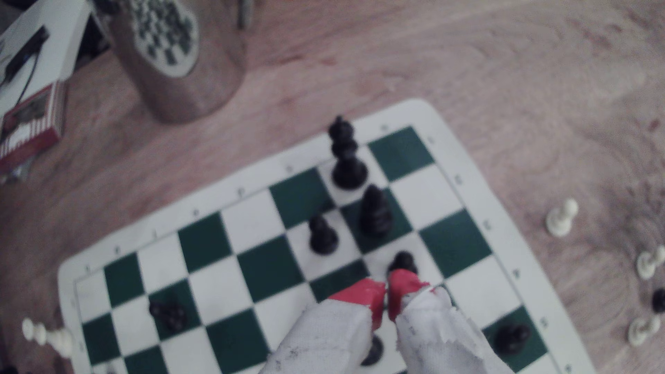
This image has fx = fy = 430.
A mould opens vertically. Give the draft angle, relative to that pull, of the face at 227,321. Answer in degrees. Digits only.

90

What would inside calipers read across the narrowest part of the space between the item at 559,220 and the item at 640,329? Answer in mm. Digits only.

84

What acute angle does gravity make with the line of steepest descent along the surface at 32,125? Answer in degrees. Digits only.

86

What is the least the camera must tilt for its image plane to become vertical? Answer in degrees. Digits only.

60

